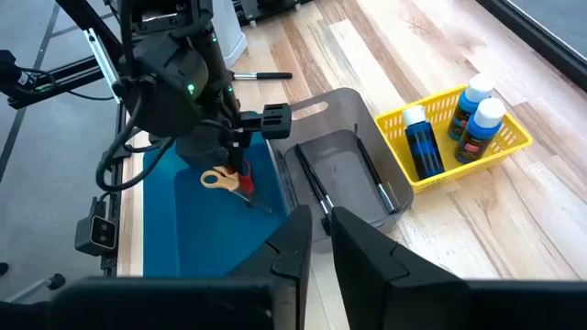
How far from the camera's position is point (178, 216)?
1.498 feet

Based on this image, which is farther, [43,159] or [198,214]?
[43,159]

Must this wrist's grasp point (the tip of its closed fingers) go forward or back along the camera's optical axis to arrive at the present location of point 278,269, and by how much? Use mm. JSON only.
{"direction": "back", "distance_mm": 47}

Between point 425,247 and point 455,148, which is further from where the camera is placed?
point 455,148

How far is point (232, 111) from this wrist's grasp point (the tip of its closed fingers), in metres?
0.276

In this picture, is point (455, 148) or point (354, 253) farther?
point (455, 148)

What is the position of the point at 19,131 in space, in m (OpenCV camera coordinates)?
(-1.964, -0.254, 2.119)

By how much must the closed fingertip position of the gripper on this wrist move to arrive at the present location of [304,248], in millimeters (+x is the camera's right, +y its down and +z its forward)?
(-8, 1, -37)

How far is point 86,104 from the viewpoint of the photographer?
2125 millimetres

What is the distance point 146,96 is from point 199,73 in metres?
0.053

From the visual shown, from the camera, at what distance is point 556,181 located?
371 mm

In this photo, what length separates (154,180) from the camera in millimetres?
450

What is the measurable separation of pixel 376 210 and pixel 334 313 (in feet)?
0.455

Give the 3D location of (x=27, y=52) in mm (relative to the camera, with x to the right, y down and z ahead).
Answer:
(-2351, -1012, 2619)

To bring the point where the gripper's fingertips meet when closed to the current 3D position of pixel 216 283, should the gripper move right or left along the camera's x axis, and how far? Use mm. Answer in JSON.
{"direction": "left", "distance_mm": 20}

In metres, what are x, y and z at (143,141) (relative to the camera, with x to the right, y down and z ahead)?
(-0.280, -0.047, 0.553)

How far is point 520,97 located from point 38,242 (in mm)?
2084

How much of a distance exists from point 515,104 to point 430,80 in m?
0.125

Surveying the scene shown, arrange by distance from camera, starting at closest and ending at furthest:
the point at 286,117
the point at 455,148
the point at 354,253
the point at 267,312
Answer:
the point at 267,312
the point at 354,253
the point at 286,117
the point at 455,148

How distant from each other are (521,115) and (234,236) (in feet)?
1.467

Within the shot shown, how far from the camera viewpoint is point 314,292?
0.362 m

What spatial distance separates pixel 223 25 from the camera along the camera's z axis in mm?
549

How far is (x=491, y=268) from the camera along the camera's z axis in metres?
0.337

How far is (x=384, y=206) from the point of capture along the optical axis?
396 mm

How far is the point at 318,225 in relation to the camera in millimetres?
401

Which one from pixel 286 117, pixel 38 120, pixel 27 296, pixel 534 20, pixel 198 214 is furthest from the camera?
pixel 38 120

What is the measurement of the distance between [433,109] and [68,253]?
1779mm
